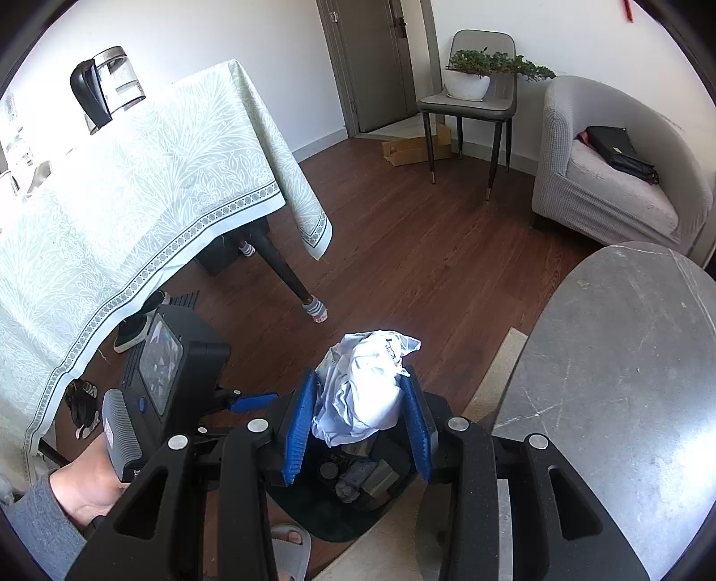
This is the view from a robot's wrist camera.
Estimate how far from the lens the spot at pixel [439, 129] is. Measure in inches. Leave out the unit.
54.4
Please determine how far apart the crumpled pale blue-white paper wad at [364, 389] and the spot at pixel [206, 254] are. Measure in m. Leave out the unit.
1.130
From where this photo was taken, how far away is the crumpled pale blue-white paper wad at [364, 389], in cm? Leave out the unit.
9.5
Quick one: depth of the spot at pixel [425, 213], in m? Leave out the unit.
1.097
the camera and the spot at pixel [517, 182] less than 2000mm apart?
Yep.
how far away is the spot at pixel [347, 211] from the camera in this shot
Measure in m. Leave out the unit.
1.206
